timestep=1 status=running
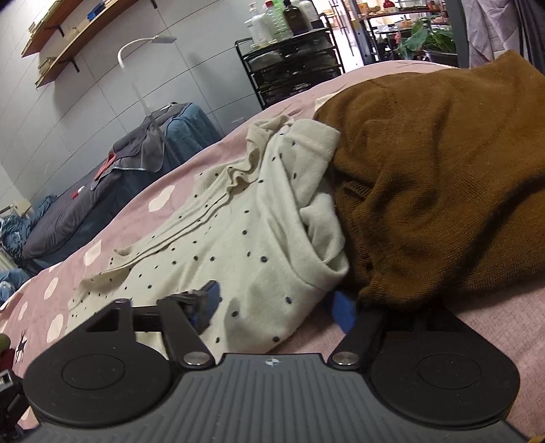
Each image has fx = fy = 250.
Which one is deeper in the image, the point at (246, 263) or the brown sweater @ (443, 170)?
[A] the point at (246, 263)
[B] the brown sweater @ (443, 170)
[A] the point at (246, 263)
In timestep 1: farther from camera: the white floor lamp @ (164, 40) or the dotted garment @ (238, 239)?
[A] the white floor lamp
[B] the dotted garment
[A] the white floor lamp
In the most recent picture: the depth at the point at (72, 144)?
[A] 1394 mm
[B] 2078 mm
[A] 1394 mm
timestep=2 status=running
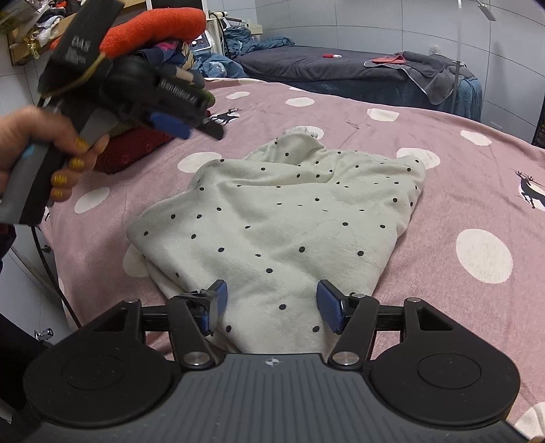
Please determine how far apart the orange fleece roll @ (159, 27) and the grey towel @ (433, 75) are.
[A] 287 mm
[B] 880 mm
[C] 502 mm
[B] 880 mm
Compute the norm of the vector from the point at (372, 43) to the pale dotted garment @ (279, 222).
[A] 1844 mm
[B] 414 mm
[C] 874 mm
[A] 1844 mm
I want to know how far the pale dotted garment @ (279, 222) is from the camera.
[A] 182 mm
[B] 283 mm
[A] 182 mm
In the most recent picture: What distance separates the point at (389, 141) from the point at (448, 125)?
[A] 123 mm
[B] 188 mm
[B] 188 mm
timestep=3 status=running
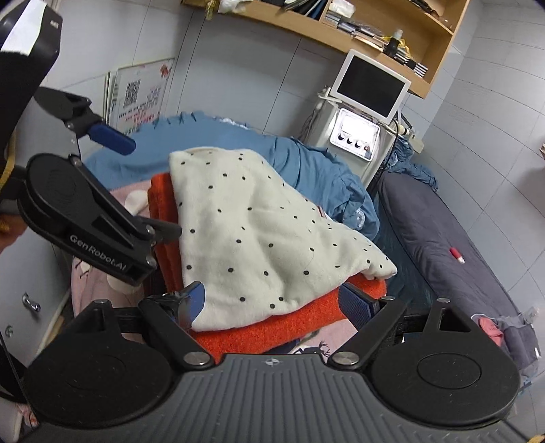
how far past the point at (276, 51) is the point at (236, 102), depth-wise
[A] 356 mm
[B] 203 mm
[B] 203 mm
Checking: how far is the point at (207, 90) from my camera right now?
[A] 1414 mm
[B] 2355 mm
[A] 1414 mm
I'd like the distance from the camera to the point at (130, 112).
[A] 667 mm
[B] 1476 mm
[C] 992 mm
[C] 992 mm
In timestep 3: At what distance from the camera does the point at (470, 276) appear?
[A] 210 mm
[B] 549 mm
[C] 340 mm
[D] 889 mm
[D] 889 mm
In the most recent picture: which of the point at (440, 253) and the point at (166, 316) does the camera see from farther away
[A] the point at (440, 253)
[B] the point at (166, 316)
[A] the point at (440, 253)
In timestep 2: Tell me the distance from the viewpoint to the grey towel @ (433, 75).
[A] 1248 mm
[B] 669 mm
[B] 669 mm
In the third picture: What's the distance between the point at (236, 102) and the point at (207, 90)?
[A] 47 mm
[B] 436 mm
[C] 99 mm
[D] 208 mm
[D] 208 mm
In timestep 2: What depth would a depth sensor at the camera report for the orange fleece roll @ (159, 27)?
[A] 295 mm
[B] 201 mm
[A] 295 mm
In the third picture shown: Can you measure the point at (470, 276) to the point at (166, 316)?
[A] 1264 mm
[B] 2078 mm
[A] 1264 mm
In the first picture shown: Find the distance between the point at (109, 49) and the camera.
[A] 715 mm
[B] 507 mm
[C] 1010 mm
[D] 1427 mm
[C] 1010 mm
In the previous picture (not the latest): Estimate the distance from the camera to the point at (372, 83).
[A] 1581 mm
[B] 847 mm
[B] 847 mm
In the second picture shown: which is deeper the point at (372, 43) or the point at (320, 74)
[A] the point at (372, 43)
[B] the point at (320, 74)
[A] the point at (372, 43)
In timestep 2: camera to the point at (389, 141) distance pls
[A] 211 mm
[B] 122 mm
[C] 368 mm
[C] 368 mm
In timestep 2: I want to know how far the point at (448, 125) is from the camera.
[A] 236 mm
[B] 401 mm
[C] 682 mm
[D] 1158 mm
[B] 401 mm
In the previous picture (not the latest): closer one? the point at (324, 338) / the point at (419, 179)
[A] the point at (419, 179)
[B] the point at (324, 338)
[B] the point at (324, 338)
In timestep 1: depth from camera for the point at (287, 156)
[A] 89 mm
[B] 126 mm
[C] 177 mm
[C] 177 mm
